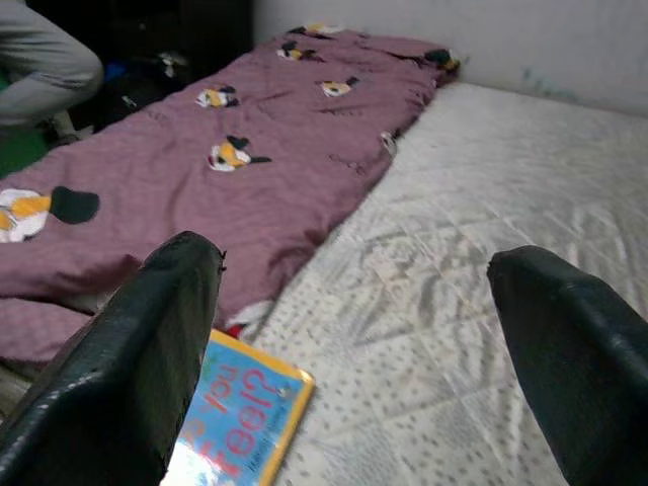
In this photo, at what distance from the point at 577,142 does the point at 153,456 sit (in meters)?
1.167

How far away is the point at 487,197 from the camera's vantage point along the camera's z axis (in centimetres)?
80.0

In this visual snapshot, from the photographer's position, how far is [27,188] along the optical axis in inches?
28.58

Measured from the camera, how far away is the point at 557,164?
3.001 feet

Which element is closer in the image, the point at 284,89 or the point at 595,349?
the point at 595,349

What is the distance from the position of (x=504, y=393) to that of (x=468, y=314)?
11.8cm

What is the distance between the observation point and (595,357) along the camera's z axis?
0.212 feet

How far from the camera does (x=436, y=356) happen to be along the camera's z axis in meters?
0.516

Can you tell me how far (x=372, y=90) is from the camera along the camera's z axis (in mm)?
1109

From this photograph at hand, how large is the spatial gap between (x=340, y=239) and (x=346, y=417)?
304 mm

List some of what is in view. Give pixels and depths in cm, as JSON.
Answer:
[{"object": "book", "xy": [237, 415], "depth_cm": 43.3}]

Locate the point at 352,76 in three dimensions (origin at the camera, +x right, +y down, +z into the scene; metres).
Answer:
(0.086, -0.468, 1.179)

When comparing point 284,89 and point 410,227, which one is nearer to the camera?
point 410,227

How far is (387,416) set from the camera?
0.455m

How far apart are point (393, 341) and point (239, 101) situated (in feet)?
2.490

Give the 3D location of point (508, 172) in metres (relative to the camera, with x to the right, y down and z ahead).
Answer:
(0.395, -0.145, 0.879)

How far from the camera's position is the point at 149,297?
0.223 feet

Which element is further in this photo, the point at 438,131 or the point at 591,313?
the point at 438,131
